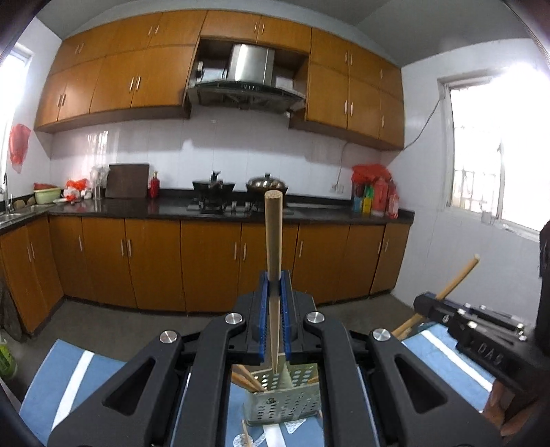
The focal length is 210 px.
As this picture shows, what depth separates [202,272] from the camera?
1.312 meters

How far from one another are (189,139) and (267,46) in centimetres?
104.3

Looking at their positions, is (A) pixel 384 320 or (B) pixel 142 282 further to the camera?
(A) pixel 384 320

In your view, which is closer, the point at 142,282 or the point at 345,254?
the point at 142,282

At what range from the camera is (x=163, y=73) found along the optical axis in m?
1.094

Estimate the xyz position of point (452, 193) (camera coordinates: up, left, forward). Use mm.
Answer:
(265, -1589, 1374)

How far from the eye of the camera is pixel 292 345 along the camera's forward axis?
69 mm

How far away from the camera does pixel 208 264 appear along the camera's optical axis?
131.1 centimetres

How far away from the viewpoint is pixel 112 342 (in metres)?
0.883

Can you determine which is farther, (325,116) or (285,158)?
(285,158)

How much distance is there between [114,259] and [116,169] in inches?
32.98

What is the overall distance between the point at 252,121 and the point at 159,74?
3.020ft

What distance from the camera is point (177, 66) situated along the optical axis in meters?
1.112

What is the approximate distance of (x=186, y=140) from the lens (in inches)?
63.35

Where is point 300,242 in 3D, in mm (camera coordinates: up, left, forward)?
(-130, -179, 1451)

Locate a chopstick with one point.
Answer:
[274, 237]

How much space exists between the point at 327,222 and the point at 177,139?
140.6cm

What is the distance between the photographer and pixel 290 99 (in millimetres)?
1363

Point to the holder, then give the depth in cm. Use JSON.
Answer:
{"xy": [284, 401], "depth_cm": 22.3}
